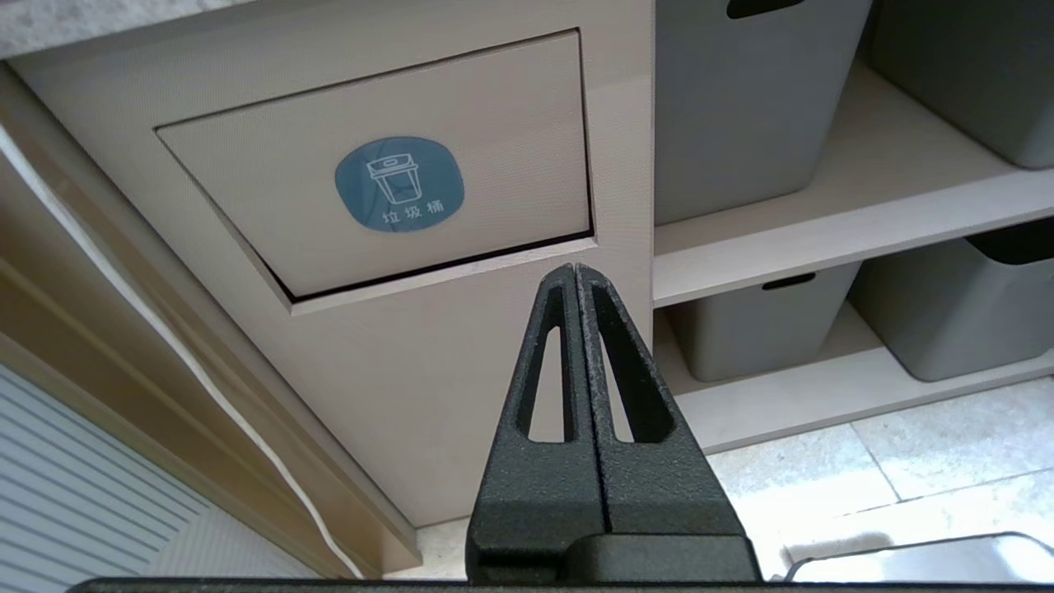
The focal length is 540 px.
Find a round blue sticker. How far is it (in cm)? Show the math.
Location: (400, 186)
Endpoints: (340, 196), (460, 172)
Size in the image = √((460 - 340)² + (196 - 172)²) = 122 px
True size ≈ 10.1 cm
Depth = focal length · true size / size in the image = 540 · 10.1 / 122 = 44.7 cm
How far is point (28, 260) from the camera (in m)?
0.386
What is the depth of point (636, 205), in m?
0.496
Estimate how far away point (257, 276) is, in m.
0.484
